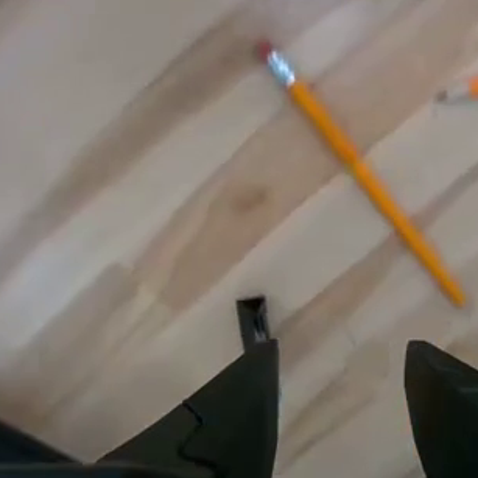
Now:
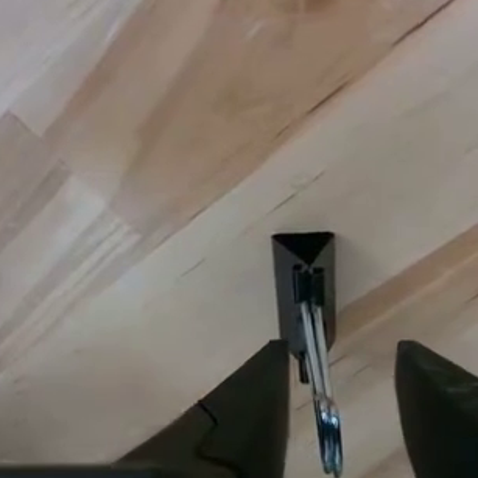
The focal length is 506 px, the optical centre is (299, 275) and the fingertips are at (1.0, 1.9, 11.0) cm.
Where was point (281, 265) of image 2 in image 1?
[242, 314]
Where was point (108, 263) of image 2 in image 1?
[156, 324]
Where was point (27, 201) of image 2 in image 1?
[118, 299]
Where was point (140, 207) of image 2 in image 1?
[173, 296]
